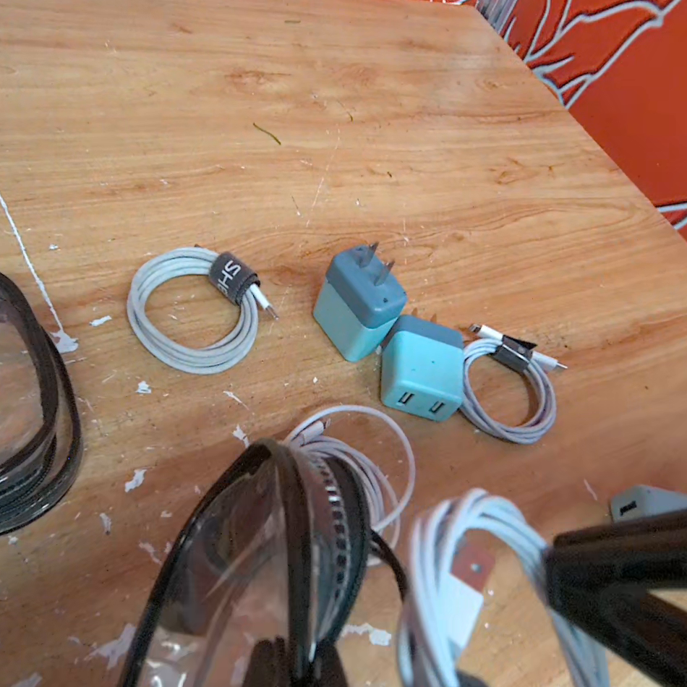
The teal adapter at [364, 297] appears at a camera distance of 9.8in.
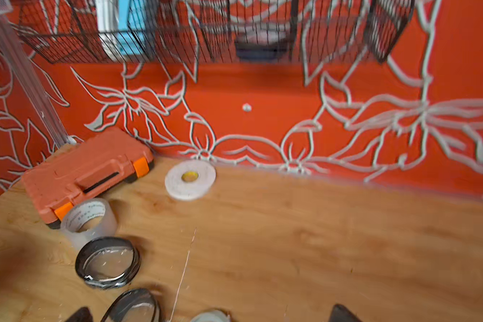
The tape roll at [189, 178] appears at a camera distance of 23.3in.
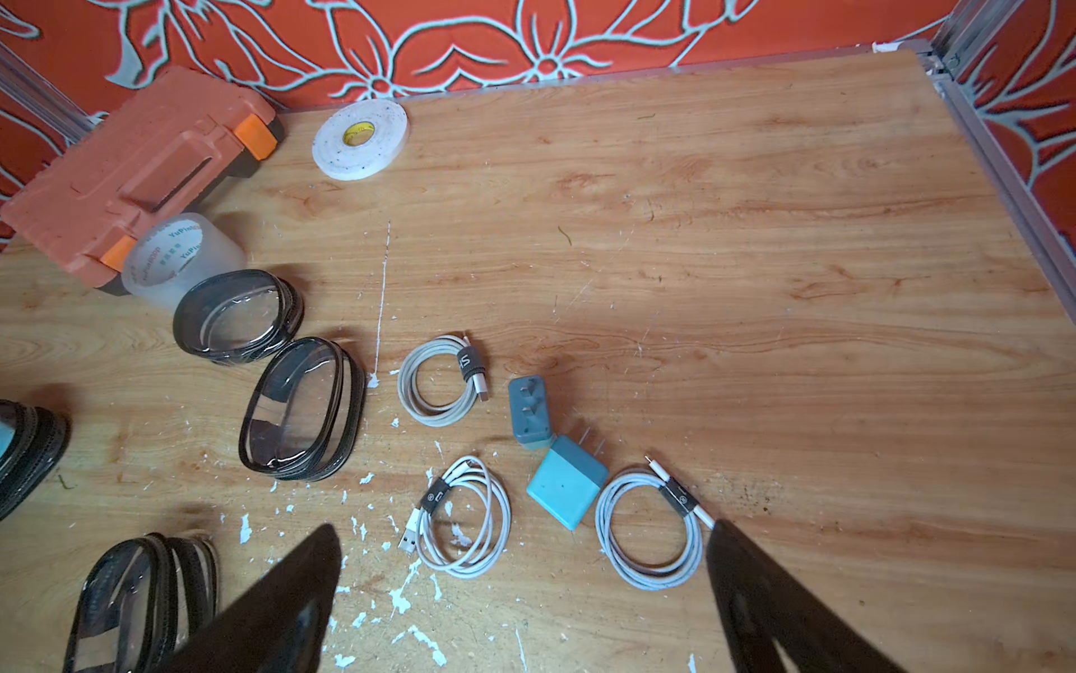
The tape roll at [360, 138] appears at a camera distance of 18.8in.
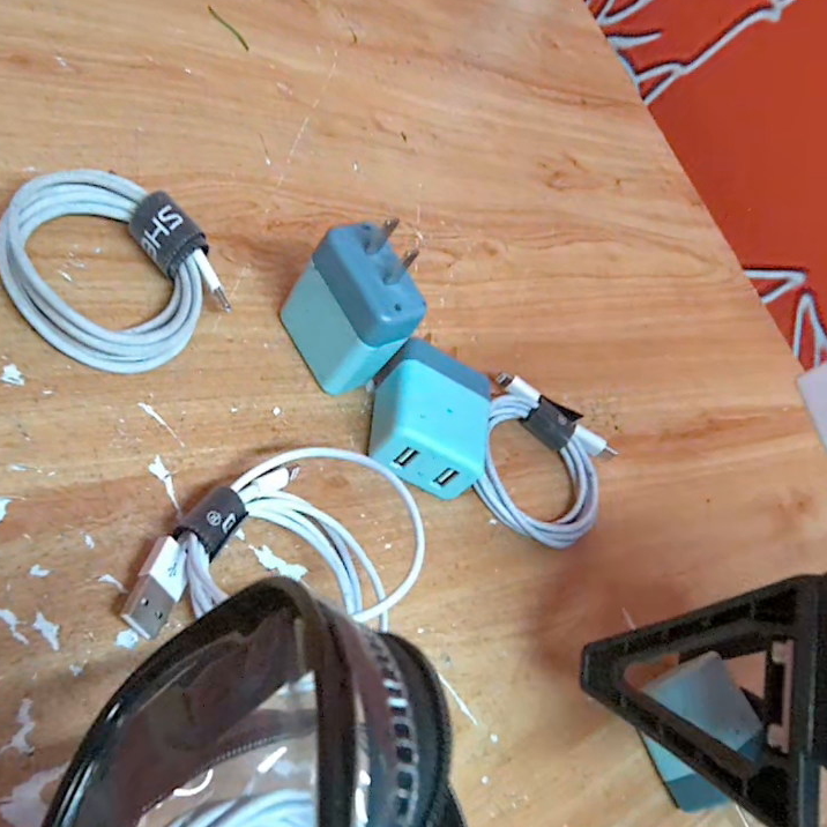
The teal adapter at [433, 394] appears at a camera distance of 11.5in.
